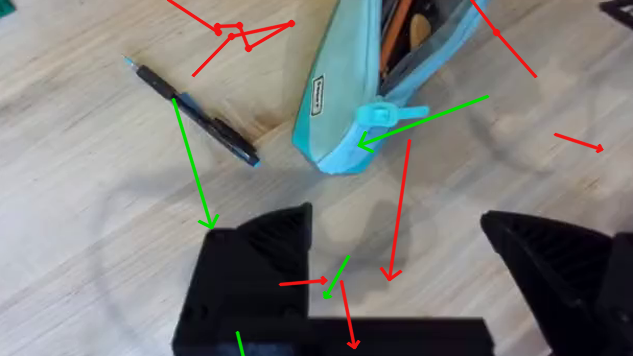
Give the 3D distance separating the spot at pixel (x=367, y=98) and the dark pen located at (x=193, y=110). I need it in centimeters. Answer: ~15.6 cm
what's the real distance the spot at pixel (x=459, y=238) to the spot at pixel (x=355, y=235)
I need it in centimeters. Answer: ~11.2 cm
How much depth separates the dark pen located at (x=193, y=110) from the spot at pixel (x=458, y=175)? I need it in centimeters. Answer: ~6.2 cm
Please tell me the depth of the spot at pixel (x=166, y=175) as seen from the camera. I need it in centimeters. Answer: ~33.2 cm
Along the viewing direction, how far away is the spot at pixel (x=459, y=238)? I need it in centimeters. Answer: ~39.1 cm
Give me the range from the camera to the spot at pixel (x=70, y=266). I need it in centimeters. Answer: ~30.9 cm
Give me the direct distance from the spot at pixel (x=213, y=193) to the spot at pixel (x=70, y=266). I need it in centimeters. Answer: ~12.9 cm
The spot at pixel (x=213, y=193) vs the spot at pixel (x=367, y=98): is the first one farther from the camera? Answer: yes
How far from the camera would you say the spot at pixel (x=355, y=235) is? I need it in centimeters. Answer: ~36.7 cm
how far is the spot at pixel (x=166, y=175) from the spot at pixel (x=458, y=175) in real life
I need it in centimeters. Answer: ~28.6 cm
